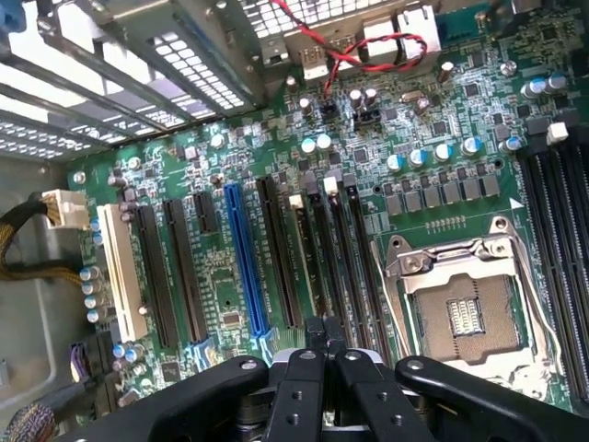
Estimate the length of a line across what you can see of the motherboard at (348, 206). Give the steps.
Actual size ≈ 26.9 cm
Edges: (89, 204), (533, 208)
Apparent size = √((533 − 89)² + (208 − 204)²) = 444 px
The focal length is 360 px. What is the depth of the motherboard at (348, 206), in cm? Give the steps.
Distance = focal length × actual size ÷ apparent size = 360 × 26.9 ÷ 444 = 21.8 cm
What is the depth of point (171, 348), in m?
0.23
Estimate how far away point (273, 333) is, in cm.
21.9
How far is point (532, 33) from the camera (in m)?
0.19
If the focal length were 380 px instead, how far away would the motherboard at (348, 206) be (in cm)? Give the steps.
Distance = focal length × actual size ÷ apparent size = 380 × 26.9 ÷ 444 = 23.0 cm
